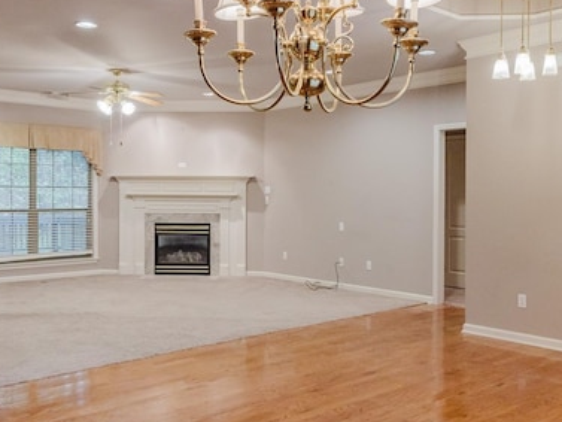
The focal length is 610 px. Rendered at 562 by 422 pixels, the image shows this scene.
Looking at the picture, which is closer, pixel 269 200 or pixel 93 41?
pixel 93 41

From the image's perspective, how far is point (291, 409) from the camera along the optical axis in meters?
3.69

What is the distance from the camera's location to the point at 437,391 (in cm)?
404

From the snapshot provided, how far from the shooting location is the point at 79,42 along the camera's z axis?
551cm

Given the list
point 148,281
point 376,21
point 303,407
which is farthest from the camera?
point 148,281

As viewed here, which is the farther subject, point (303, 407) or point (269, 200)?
point (269, 200)

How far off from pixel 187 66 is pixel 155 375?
3571mm

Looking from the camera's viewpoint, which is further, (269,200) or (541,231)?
(269,200)

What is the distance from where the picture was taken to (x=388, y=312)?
21.9 ft

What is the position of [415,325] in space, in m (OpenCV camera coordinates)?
(1.30, 1.11, 6.04)

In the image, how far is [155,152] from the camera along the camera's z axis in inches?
369

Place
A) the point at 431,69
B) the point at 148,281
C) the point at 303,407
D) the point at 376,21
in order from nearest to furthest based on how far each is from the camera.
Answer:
the point at 303,407
the point at 376,21
the point at 431,69
the point at 148,281

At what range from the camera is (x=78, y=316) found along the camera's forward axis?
20.3ft

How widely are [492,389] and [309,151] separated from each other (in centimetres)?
508

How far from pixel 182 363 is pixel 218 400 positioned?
0.88 meters

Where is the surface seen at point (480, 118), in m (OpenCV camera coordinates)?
(1.77, -0.82, 5.47)

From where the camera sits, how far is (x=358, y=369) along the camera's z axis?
14.9ft

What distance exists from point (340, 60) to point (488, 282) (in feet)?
11.6

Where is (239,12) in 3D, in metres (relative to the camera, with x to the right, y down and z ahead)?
(-0.19, -0.89, 2.72)

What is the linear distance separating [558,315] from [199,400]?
3.06 meters

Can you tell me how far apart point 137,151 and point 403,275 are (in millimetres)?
4456

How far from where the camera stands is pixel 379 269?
25.6ft

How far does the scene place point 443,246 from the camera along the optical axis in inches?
280
